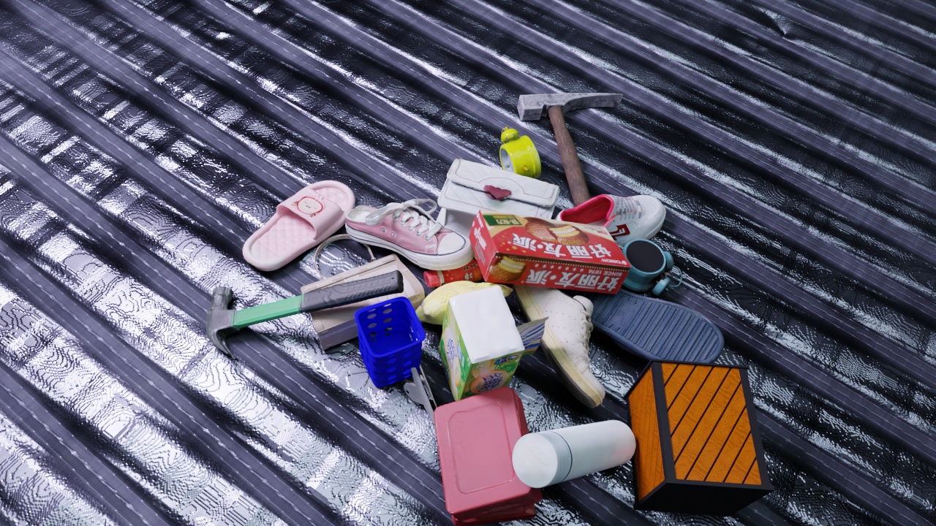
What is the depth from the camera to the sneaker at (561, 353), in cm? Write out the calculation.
Edges: (539, 287), (599, 405)
Physical span parallel to the image plane ~ 20.7 cm
Span in pixels = sqrt((599 - 539)**2 + (405 - 287)**2) = 132 px
Focal length ~ 670 px
Distance from the camera = focal length * physical span / span in pixels = 670 * 20.7 / 132 = 105.1 cm
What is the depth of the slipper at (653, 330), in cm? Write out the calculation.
Edges: (591, 312), (723, 347)
Physical span parallel to the image plane ~ 22.0 cm
Span in pixels = sqrt((723 - 591)**2 + (347 - 312)**2) = 137 px
Distance from the camera = focal length * physical span / span in pixels = 670 * 22.0 / 137 = 107.6 cm
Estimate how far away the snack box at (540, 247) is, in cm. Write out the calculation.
Edges: (471, 244), (629, 264)
Physical span parallel to the image plane ~ 25.3 cm
Span in pixels = sqrt((629 - 471)**2 + (264 - 244)**2) = 159 px
Distance from the camera = focal length * physical span / span in pixels = 670 * 25.3 / 159 = 106.6 cm
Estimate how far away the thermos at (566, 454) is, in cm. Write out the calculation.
Edges: (512, 465), (635, 441)
Physical span parallel to the image plane ~ 16.7 cm
Span in pixels = sqrt((635 - 512)**2 + (465 - 441)**2) = 125 px
Distance from the camera = focal length * physical span / span in pixels = 670 * 16.7 / 125 = 89.5 cm
